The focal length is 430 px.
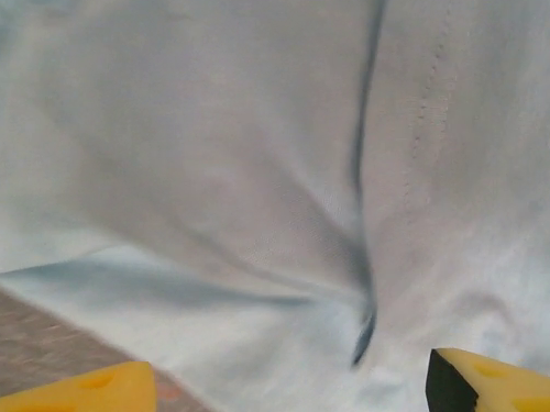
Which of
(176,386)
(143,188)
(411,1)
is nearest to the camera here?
(411,1)

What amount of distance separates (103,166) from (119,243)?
26 millimetres

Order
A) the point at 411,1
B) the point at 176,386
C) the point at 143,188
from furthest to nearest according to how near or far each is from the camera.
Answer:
1. the point at 176,386
2. the point at 143,188
3. the point at 411,1

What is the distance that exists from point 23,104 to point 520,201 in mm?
147

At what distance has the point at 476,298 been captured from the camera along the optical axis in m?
0.136

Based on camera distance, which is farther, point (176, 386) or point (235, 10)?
point (176, 386)

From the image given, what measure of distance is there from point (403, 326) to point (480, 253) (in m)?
0.035

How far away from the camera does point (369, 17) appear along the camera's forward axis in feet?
0.358

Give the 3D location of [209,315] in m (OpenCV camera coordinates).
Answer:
(-0.022, 0.038, 0.148)

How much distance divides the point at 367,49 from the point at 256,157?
0.137 feet

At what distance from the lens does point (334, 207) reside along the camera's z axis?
5.07 inches

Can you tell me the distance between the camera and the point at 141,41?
0.117 metres

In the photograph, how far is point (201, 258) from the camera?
0.140 m

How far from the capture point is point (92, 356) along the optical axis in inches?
6.29

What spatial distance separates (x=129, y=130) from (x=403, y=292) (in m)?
0.098

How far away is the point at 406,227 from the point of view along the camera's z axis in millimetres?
129

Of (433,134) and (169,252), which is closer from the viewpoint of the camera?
(433,134)

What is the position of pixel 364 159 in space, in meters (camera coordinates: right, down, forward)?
(0.025, -0.013, 0.123)

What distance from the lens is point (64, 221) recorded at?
14.0cm

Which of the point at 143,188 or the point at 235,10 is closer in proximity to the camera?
the point at 235,10

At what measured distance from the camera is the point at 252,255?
138 millimetres

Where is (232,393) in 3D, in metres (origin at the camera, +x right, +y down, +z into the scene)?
(-0.016, 0.070, 0.160)
